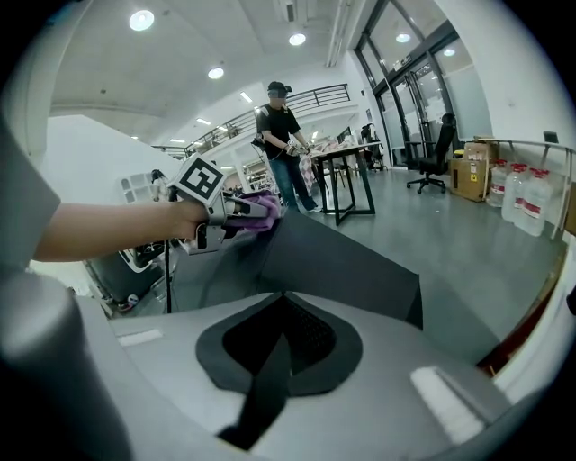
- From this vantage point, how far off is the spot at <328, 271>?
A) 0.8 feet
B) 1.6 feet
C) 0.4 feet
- A
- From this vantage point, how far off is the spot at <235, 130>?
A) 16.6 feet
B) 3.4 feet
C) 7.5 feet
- A
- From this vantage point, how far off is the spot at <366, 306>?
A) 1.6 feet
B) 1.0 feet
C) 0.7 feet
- C
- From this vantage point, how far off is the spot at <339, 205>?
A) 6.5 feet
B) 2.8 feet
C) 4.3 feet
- A
